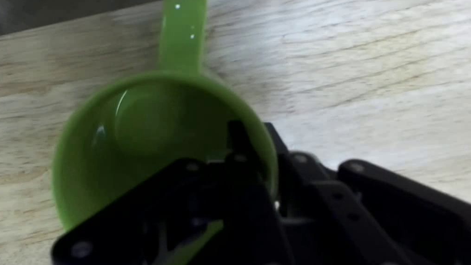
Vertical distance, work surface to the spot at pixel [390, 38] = 0mm
